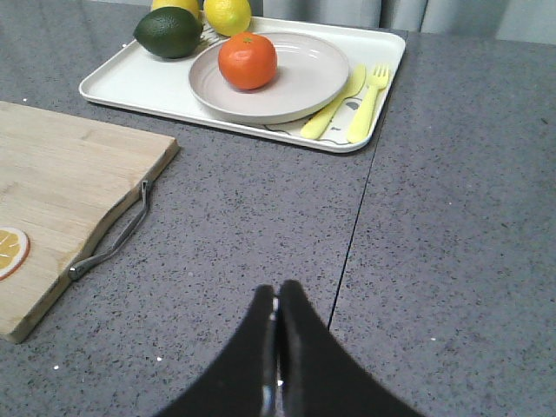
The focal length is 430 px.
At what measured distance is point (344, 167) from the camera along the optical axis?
44.1 centimetres

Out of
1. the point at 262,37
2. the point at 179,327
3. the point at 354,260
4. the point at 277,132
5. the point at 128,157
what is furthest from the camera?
the point at 262,37

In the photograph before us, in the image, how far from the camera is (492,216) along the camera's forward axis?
386mm

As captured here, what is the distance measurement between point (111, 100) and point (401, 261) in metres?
0.386

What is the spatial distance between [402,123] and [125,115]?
12.98 inches

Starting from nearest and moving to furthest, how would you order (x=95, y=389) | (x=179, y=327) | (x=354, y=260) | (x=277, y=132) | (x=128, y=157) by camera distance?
(x=95, y=389), (x=179, y=327), (x=354, y=260), (x=128, y=157), (x=277, y=132)

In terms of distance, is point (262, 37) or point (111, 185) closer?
point (111, 185)

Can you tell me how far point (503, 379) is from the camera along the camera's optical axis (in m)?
0.289

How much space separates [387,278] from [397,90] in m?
0.278

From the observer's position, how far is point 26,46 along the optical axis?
2.169 ft

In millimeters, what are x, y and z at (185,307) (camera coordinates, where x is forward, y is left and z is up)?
(337, 71, -85)

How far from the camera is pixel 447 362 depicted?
0.977ft

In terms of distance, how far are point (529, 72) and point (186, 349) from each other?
0.527 meters

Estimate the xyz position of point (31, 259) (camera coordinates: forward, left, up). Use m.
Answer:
(0.357, 0.202, -0.051)

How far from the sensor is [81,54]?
635 millimetres

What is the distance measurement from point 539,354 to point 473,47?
44.6 cm

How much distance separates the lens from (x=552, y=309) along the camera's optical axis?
321 millimetres

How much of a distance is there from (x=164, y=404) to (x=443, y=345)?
19.7 cm

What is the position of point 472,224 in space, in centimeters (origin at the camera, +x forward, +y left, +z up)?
(38.1, -17.4, -2.3)

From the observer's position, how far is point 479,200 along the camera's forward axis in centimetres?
40.1

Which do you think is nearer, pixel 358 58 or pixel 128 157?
pixel 128 157

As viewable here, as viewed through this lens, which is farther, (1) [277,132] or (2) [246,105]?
(2) [246,105]

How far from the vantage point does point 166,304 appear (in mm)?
340
